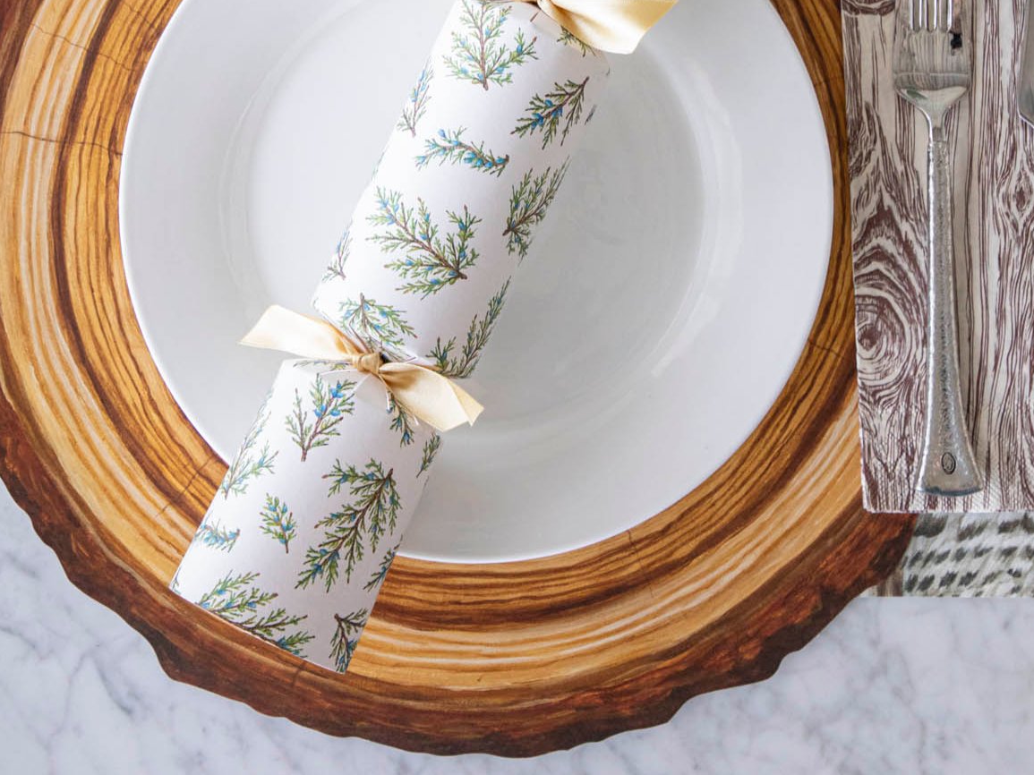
### How far back from the lens is the cream satin bow located at (562, 8) in centimetres?
46 centimeters

### distance camera the wood slice placemat located at (93, 342)
Use centimetres.
52 centimeters

### In this picture, how far from the camera is the spot at pixel (850, 81) in centimetres?
52 centimeters

### What's the distance between the silver fork located at (934, 97) and the spot at pixel (850, 81) in centimetres?
3 centimeters

### Depth of the spot at pixel (785, 591) from the viewer in centimetres?
52 centimeters

### What's the as-the-crow-flies distance from the wood slice placemat located at (93, 342) to the white plate located at (597, 277) in centimetres?
18 centimeters

